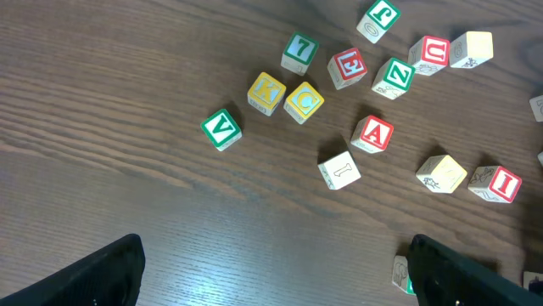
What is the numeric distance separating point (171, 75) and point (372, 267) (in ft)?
1.01

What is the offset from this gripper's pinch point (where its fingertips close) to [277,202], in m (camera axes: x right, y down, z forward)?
(0.006, 0.020, 0.205)

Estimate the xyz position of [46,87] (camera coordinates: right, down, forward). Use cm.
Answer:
(-24.8, -7.1, 29.7)

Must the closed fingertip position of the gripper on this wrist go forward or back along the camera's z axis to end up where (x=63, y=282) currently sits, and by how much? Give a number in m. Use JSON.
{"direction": "back", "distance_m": 0.032}

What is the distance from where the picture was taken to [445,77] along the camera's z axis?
1.080ft

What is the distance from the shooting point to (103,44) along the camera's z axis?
306 millimetres

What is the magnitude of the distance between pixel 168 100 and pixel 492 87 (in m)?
0.39

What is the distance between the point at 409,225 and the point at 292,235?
0.13m

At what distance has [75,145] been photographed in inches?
11.50

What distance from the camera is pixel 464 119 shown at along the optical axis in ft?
1.07

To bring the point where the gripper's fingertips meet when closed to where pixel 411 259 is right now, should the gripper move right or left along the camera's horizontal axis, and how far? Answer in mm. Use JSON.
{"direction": "right", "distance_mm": 46}

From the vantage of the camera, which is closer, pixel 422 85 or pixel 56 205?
pixel 56 205

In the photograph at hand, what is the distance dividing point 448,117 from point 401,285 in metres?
0.20

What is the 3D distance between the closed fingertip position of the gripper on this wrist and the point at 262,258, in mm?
212

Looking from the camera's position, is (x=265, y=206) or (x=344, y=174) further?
(x=265, y=206)

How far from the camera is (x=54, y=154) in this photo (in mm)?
290

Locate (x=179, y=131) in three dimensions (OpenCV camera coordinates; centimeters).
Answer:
(-10.3, -2.4, 30.1)

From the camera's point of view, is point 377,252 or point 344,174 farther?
point 377,252

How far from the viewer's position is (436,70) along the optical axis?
0.31 meters

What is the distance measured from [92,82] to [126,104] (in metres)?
0.05

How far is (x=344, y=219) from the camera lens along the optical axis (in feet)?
0.99

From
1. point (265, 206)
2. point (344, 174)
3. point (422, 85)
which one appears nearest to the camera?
point (344, 174)

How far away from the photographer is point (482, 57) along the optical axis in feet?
0.99

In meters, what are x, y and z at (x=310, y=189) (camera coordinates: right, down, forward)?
(0.041, 0.039, 0.304)

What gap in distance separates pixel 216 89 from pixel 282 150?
0.10 meters

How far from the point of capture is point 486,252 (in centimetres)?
31.0

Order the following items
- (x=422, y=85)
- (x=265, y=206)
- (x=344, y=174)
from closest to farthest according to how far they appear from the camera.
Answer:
(x=344, y=174), (x=265, y=206), (x=422, y=85)
